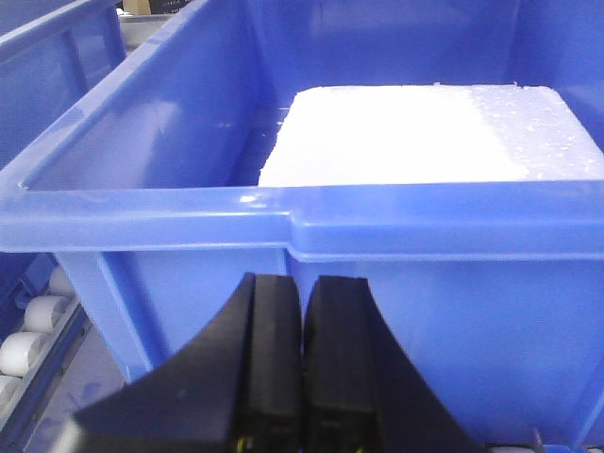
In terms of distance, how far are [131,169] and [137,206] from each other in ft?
0.338

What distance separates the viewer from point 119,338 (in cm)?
22.2

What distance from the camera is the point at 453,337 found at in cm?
19.8

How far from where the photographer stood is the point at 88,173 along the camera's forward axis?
0.702 feet

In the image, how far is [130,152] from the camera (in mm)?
254

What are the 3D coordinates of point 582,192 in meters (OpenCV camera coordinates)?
(0.090, -0.004, 0.146)

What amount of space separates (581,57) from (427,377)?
330 millimetres

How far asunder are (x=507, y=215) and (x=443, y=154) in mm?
217

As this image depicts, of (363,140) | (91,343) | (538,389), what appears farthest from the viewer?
(363,140)

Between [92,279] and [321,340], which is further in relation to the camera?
[92,279]

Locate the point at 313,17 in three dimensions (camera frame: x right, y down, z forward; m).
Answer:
(0.026, -0.221, 0.549)

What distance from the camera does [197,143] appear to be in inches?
14.59

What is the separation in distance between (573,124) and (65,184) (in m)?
0.369

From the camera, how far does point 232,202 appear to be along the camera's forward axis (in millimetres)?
154

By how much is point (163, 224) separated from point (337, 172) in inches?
7.77

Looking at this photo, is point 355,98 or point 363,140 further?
point 355,98

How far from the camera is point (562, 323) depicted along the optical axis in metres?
0.188

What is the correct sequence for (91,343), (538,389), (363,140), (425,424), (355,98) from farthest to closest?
(355,98)
(363,140)
(91,343)
(538,389)
(425,424)

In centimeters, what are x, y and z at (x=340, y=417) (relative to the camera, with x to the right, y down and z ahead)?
(0.8, 3.4, 7.5)

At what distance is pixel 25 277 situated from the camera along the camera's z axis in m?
0.360

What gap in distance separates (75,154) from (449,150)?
0.260m

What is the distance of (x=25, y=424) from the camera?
276 millimetres

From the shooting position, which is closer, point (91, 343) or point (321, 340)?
point (321, 340)
